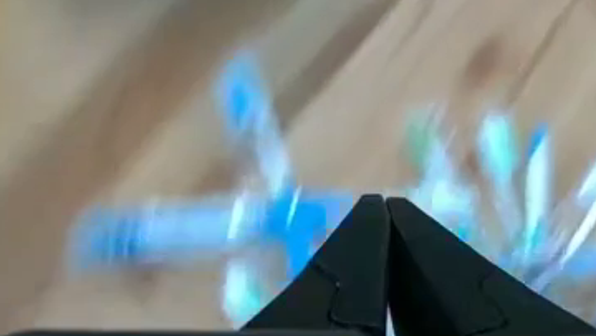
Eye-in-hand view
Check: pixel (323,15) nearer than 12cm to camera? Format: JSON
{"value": false}
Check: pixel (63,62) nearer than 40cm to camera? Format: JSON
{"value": true}
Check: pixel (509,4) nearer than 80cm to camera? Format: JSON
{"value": true}
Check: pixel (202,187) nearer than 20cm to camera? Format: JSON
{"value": false}
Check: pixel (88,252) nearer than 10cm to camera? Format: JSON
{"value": false}
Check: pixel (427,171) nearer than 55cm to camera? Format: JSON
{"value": true}
